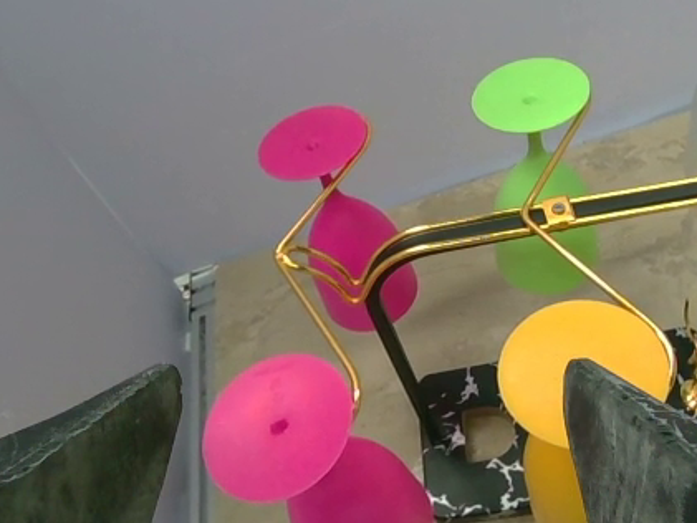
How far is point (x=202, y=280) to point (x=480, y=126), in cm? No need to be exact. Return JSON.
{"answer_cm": 40}
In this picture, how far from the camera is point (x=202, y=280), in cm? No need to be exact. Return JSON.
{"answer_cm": 85}
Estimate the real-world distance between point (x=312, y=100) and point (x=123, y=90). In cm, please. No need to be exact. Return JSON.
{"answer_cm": 19}
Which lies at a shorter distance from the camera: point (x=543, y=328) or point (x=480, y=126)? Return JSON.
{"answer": "point (x=543, y=328)"}
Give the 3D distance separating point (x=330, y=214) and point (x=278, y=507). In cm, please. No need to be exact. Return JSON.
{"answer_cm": 30}
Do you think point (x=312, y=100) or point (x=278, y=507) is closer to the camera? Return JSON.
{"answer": "point (x=278, y=507)"}
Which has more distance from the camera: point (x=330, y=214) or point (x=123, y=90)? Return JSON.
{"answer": "point (x=123, y=90)"}
